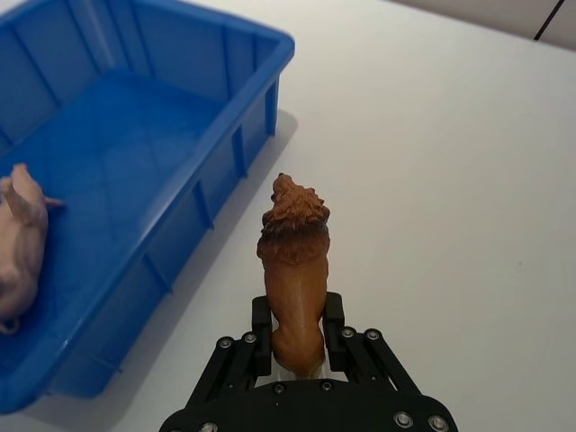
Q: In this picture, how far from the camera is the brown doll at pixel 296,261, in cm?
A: 16 cm.
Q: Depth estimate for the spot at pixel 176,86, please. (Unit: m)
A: 0.30 m.
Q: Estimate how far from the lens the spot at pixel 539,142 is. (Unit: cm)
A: 29 cm.
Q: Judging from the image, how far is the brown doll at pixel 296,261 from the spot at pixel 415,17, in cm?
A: 36 cm.
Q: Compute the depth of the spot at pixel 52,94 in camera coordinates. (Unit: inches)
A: 10 in.
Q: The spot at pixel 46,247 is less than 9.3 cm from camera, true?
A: No.
